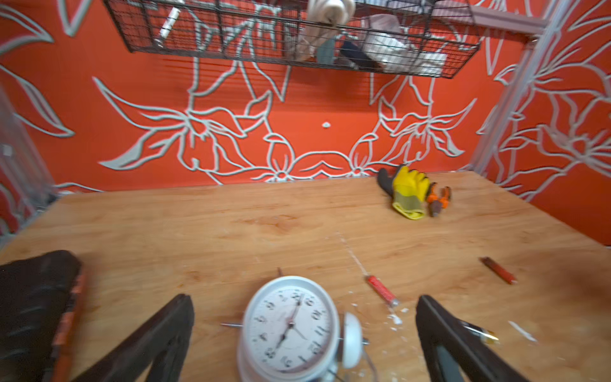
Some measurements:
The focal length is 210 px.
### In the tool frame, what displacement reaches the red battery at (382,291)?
Right by 10.7 cm; down by 18.3 cm; forward by 15.1 cm

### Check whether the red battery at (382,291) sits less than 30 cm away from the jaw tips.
Yes

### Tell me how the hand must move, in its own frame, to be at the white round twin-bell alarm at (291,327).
Left by 1.9 cm; down by 14.1 cm; forward by 7.6 cm

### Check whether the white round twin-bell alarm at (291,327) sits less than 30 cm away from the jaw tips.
Yes

